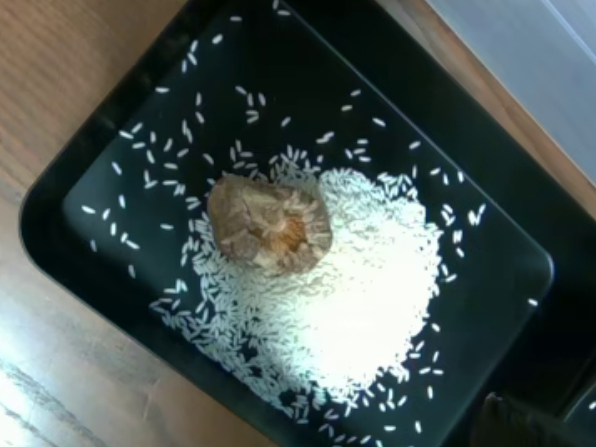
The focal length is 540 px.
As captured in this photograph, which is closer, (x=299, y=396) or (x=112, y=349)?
(x=112, y=349)

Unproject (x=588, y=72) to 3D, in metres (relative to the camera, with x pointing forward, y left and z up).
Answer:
(0.281, -0.137, 0.072)

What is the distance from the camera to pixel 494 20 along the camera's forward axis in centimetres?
29.2

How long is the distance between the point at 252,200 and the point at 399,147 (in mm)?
96

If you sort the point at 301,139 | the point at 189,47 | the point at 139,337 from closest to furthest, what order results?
the point at 139,337 < the point at 189,47 < the point at 301,139

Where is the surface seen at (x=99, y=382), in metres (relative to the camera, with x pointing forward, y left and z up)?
(0.255, 0.098, -0.079)

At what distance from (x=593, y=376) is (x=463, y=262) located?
0.364 ft

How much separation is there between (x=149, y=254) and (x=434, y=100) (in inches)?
6.59

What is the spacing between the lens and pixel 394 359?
12.20 inches

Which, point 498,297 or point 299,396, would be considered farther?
point 498,297

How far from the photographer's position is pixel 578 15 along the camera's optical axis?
0.837 ft

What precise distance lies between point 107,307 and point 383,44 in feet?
0.615

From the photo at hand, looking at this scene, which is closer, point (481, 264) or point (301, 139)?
point (301, 139)

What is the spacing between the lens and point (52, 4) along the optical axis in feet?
0.804

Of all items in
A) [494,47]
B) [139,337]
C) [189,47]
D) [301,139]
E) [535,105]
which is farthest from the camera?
[535,105]

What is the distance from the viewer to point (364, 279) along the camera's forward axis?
0.302 metres

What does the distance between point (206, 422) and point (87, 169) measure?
143 millimetres

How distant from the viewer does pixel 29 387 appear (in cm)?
24.4

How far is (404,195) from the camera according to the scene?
309 millimetres

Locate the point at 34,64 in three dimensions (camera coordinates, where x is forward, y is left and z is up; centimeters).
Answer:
(24.2, 12.5, 7.6)

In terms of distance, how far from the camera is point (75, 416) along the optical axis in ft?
0.826

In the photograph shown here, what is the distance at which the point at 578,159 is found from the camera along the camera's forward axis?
13.68 inches

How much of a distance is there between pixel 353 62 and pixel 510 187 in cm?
11.3
